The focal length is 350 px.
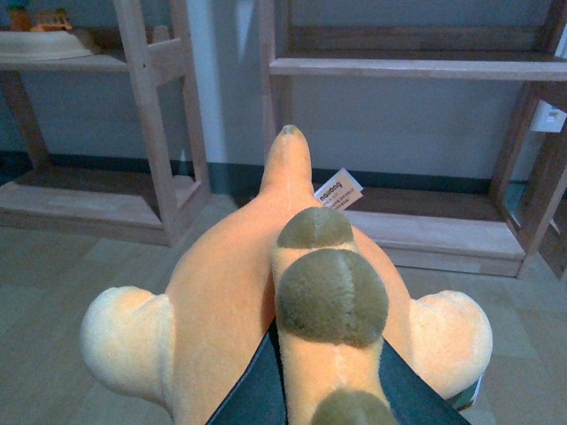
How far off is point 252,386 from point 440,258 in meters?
0.905

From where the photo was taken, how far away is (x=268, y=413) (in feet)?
0.201

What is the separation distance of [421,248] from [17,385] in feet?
2.922

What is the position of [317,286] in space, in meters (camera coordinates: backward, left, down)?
(-0.065, -0.006, 0.013)

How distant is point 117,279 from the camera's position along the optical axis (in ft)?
2.839

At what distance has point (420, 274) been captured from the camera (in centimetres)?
85.2

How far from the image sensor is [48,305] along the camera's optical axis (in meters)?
0.801

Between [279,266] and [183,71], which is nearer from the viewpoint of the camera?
[279,266]

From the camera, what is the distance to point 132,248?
3.148ft

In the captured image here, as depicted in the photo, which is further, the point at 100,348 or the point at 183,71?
the point at 183,71

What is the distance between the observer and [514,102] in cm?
96.7

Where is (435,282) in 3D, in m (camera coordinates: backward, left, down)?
(-0.831, -0.359, 0.159)

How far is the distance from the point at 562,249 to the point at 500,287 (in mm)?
190

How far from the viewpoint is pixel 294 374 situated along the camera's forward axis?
64 mm

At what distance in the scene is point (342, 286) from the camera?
0.065 metres

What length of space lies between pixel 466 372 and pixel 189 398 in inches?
4.60

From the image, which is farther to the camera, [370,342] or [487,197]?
[487,197]
